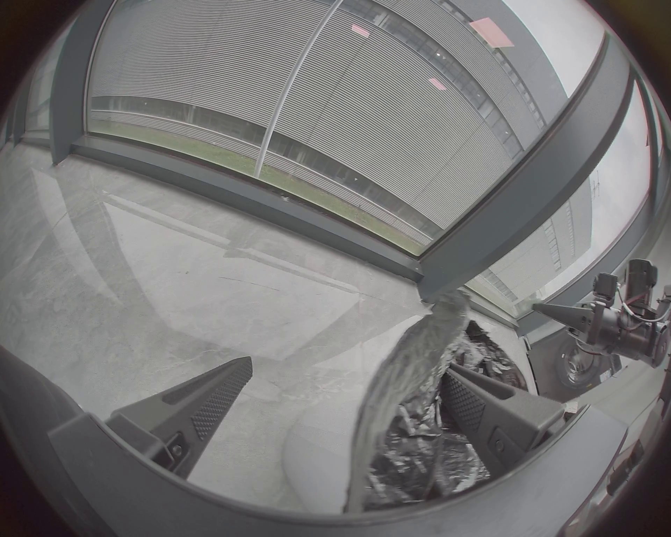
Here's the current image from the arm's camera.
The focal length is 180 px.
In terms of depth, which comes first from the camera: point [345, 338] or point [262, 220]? point [345, 338]
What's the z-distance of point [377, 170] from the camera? 43.2 centimetres
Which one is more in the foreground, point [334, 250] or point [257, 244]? point [257, 244]
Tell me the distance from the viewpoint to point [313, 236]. 48.0 centimetres
